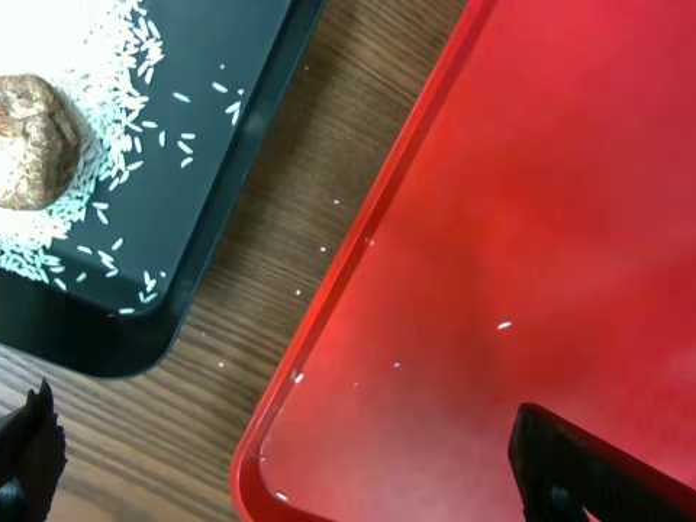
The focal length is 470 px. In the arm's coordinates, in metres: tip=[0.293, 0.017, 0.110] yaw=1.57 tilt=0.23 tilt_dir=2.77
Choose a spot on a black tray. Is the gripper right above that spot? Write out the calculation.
Black tray: at (64, 326)
Going straight down, the gripper lands at: (261, 272)
Offset right in the picture ≈ -0.081 m
Offset up in the picture ≈ -0.015 m
Picture right, in the arm's axes = (cos(yaw), sin(yaw)) = (cos(1.57), sin(1.57)) = (0.001, 1.000)
Picture up, in the arm's axes = (-sin(yaw), cos(yaw)) = (-1.000, 0.001)
Move = offset right × picture right + offset up × picture up = -0.081 × (0.001, 1.000) + (-0.015) × (-1.000, 0.001) = (0.015, -0.081) m
Target = tip + move = (0.293, 0.017) + (0.015, -0.081) = (0.308, -0.064) m
Distance to move = √(0.015² + (-0.081)²) = 0.082 m
Lined up (within 0.02 m)? 0.082 ≥ 0.02, so no
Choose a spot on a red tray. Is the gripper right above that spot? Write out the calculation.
Red tray: at (538, 277)
Going straight down, the gripper lands at: (261, 272)
Offset right in the picture ≈ 0.132 m
Offset up in the picture ≈ -0.003 m
Picture right, in the arm's axes = (cos(yaw), sin(yaw)) = (cos(1.57), sin(1.57)) = (0.001, 1.000)
Picture up, in the arm's axes = (-sin(yaw), cos(yaw)) = (-1.000, 0.001)
Move = offset right × picture right + offset up × picture up = 0.132 × (0.001, 1.000) + (-0.003) × (-1.000, 0.001) = (0.003, 0.132) m
Target = tip + move = (0.293, 0.017) + (0.003, 0.132) = (0.296, 0.149) m
Distance to move = √(0.003² + 0.132²) = 0.132 m
Lined up (within 0.02 m)? 0.132 ≥ 0.02, so no
